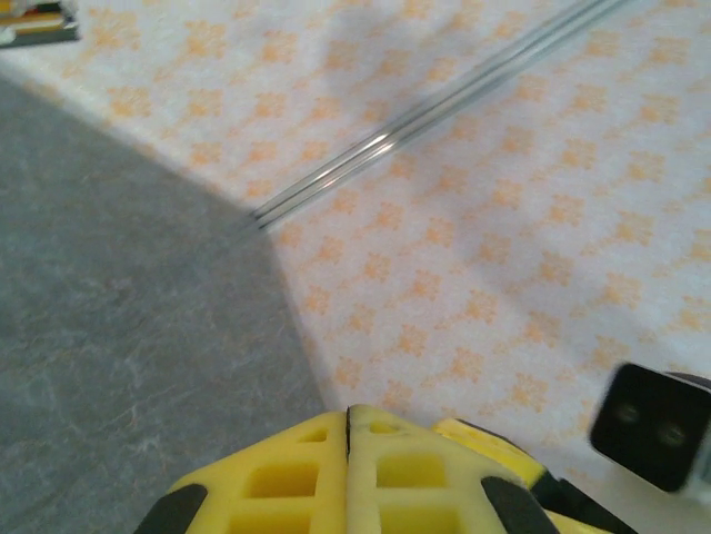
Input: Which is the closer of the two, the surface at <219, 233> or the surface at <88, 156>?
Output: The surface at <88, 156>.
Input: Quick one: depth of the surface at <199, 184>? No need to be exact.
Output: 0.68 m.
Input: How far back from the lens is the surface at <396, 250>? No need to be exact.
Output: 0.76 m.
